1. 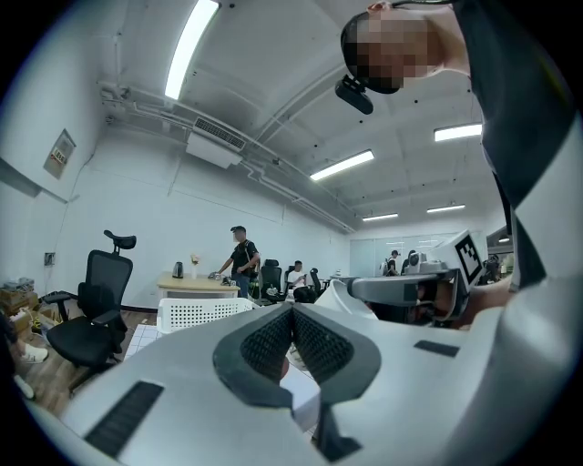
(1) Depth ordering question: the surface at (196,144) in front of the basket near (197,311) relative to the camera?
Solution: no
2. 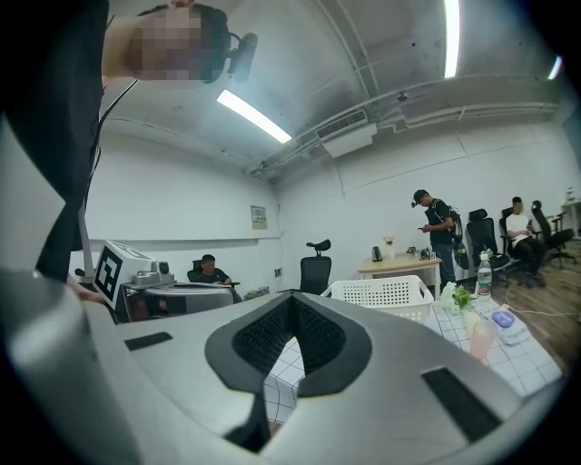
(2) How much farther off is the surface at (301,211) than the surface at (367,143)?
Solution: 1.22 meters
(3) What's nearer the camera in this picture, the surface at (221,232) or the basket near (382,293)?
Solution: the basket near (382,293)
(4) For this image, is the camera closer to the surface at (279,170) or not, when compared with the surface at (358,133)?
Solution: no
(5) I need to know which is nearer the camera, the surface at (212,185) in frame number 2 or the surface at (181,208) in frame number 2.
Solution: the surface at (181,208) in frame number 2
